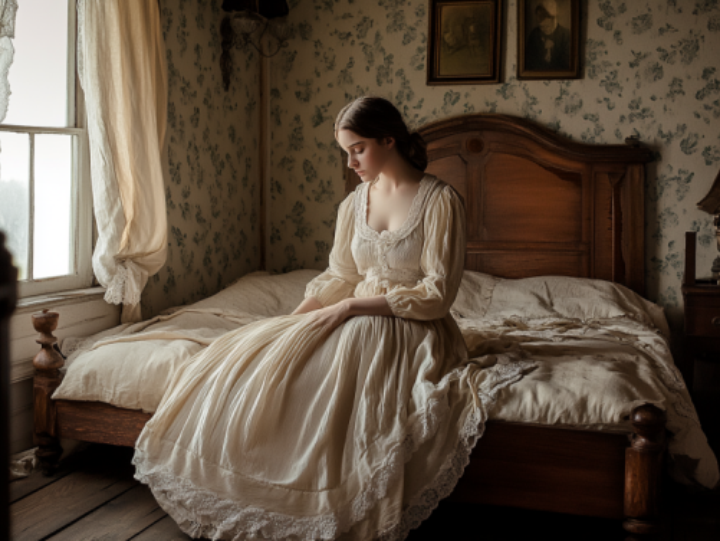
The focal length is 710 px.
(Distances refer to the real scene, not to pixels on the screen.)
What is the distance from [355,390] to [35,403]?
50.3 inches

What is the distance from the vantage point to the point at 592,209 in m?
3.79

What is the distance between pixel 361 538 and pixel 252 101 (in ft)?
10.1

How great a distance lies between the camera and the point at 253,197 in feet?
14.3

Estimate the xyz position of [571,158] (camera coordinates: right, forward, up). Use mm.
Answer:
(1132, 3815, 597)

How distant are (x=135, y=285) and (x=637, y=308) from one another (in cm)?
231

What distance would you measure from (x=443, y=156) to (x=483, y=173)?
0.81ft

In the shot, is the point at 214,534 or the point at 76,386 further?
the point at 76,386

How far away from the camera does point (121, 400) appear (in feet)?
7.70

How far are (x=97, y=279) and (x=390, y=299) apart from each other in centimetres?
156

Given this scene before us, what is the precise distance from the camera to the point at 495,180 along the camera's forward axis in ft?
12.8

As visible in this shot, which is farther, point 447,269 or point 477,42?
point 477,42

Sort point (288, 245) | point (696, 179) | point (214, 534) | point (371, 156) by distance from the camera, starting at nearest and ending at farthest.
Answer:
point (214, 534), point (371, 156), point (696, 179), point (288, 245)

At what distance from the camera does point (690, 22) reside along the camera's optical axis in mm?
3696

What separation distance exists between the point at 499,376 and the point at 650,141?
2271 millimetres

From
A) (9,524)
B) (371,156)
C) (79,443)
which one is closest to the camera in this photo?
(9,524)

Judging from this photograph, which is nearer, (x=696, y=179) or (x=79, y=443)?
(x=79, y=443)

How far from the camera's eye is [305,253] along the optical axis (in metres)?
4.38

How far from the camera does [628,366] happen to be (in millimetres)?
2274

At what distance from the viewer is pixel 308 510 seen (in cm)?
184

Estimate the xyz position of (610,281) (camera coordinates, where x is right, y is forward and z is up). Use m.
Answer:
(1.30, 3.71, -0.06)

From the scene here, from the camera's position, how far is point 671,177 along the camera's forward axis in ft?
12.3

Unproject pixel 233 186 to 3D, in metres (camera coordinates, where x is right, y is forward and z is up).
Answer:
(-0.73, 4.12, 0.49)
